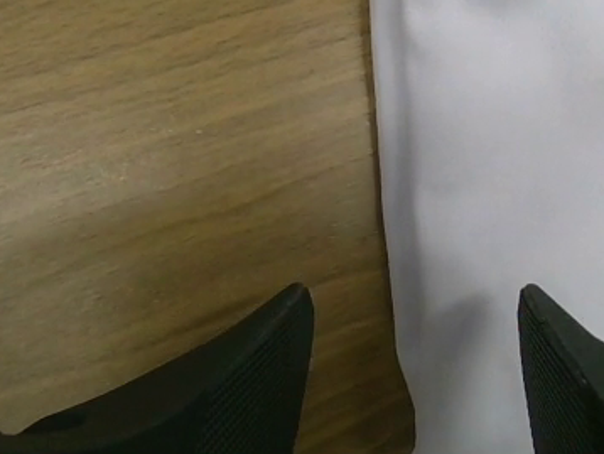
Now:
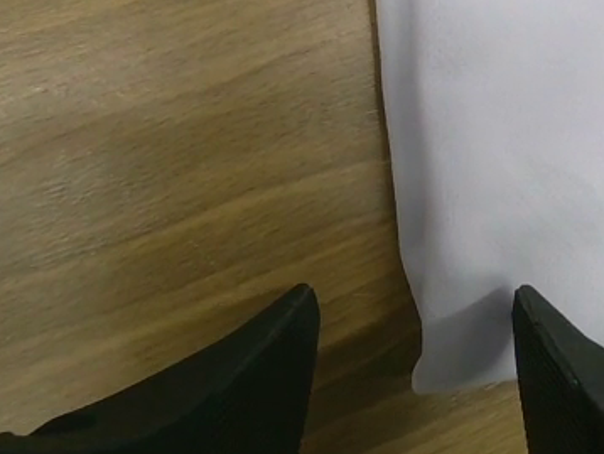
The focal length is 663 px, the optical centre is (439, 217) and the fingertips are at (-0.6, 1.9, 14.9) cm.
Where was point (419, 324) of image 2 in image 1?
[412, 418]
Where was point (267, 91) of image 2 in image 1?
[281, 211]
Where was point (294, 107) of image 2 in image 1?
[304, 225]
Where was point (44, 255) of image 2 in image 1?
[81, 356]
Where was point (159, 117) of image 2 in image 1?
[186, 234]
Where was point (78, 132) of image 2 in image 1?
[116, 247]
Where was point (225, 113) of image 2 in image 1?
[244, 231]
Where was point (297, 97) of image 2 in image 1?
[307, 215]
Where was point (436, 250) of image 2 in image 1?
[429, 345]
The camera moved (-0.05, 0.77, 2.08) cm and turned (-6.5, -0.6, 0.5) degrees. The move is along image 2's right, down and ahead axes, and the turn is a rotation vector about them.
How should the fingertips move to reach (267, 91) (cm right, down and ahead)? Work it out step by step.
Same point in image 1: (281, 211)
Lens distortion: small
Corrected for the turn = (281, 211) rotated by (6.5, 0.6, -0.5) degrees = (287, 137)
Disparity in y = 137 - 91 = 46 px
Pixels from centre = 137 - 217 = -80 px
Depth = (focal length * move down - pixels from centre * move ahead) / disparity = (663 * 0.77 - (-80) * 2.08) / 46 = (510.51 - (-166.4)) / 46 = 676.91 / 46 = 14.7 cm
Right of the camera = (x - centre x) * depth / focal length = (267 - 439) * 14.7 / 663 = -3.8 cm
Down from the camera = (y - centre y) * depth / focal length = (91 - 217) * 14.7 / 663 = -2.8 cm
Offset = (right, down, depth) - fingertips = (-3.8, -2.8, 14.7) - (-0.6, 1.9, 14.9) = (-3.2, -4.7, -0.2) cm
Between the fingers? no
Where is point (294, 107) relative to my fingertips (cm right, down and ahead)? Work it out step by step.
Same point in image 1: (304, 225)
Lens distortion: small
Corrected for the turn = (304, 225) rotated by (6.5, 0.6, -0.5) degrees = (310, 151)
Disparity in y = 151 - 107 = 44 px
Pixels from centre = 151 - 217 = -66 px
Depth = (focal length * move down - pixels from centre * move ahead) / disparity = (663 * 0.77 - (-66) * 2.08) / 44 = (510.51 - (-137.28)) / 44 = 647.79 / 44 = 14.7 cm
Right of the camera = (x - centre x) * depth / focal length = (294 - 439) * 14.7 / 663 = -3.2 cm
Down from the camera = (y - centre y) * depth / focal length = (107 - 217) * 14.7 / 663 = -2.4 cm
Offset = (right, down, depth) - fingertips = (-3.2, -2.4, 14.7) - (-0.6, 1.9, 14.9) = (-2.6, -4.3, -0.2) cm
Between the fingers? no
